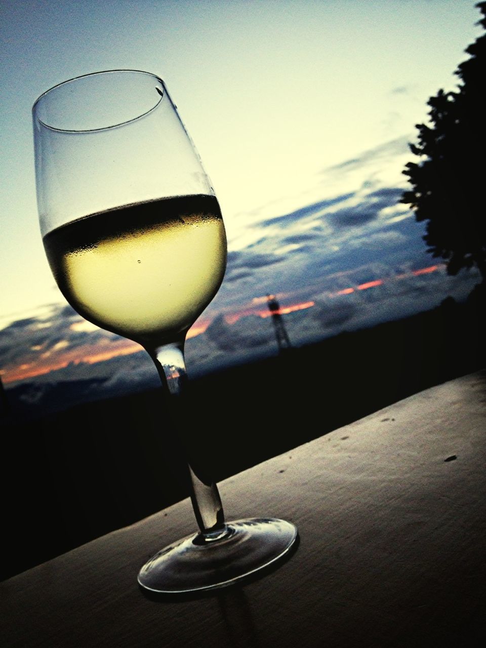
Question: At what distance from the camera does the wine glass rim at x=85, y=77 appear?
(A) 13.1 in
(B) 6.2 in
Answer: A

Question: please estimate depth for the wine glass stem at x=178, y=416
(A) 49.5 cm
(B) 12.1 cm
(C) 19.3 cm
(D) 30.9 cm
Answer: D

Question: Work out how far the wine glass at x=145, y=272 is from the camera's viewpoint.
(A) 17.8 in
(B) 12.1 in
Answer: B

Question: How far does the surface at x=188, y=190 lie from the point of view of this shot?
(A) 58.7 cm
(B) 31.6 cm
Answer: B

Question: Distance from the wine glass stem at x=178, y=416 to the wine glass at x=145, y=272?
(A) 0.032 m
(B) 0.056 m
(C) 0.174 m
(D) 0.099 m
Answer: B

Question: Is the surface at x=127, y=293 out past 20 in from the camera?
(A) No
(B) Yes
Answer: A

